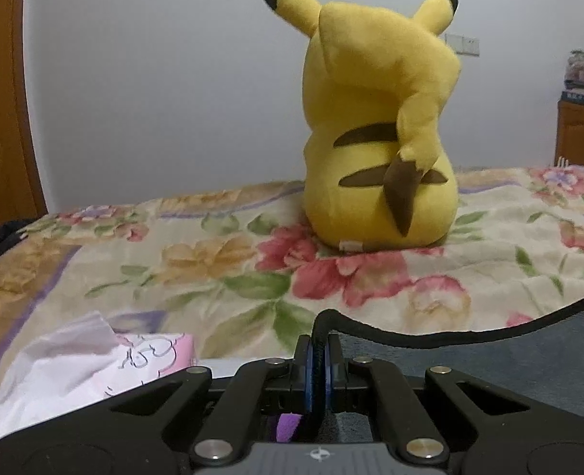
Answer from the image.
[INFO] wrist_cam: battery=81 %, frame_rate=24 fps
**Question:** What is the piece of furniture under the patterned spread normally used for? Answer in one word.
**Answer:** Sleeping

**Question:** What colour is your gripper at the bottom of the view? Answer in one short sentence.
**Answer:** My gripper is black.

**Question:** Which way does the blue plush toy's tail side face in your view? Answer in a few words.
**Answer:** The plush is yellow, not blue; its tail side faces you.

**Question:** Which is closest to the camera between the pink tissue box located at (93,361) and the floral bedspread located at (222,265)? Use a full sentence.
**Answer:** Of the pink tissue box located at (93,361) and the floral bedspread located at (222,265), the lower depth value goes to the pink tissue box.

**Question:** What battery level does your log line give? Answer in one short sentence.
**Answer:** The log gives a battery level of 81 %.

